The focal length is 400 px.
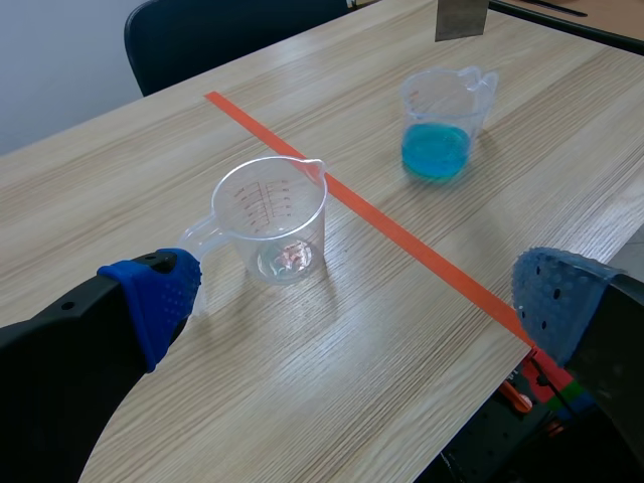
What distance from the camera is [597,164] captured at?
448 mm

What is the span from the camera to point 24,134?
0.948m

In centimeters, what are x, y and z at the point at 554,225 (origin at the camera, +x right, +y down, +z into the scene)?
(23.1, -2.4, 39.4)

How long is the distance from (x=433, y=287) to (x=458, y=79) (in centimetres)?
23.4

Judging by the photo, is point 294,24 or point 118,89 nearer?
point 294,24

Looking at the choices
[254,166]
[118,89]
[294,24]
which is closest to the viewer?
[254,166]

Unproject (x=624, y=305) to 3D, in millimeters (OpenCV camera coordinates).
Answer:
(59, 11, 77)

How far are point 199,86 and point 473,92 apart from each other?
15.89 inches

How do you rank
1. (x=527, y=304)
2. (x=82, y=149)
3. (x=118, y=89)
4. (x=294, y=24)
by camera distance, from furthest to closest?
(x=118, y=89) → (x=294, y=24) → (x=82, y=149) → (x=527, y=304)

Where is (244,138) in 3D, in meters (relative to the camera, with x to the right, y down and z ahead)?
(-0.105, -0.145, 0.513)

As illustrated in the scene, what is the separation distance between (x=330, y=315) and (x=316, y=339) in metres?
0.025

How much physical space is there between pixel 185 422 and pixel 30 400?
0.260 m

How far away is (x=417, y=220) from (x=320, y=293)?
0.130 m

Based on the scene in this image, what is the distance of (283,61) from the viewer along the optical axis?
639 millimetres

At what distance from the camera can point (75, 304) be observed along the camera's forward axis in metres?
0.076

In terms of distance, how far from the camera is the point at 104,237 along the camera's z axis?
0.415m

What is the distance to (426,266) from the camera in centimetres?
37.0

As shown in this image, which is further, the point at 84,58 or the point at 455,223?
the point at 84,58

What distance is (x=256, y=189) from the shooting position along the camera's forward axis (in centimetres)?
35.6

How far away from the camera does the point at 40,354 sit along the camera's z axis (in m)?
0.065

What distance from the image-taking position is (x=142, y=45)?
0.623 meters

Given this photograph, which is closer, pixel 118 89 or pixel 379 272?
pixel 379 272
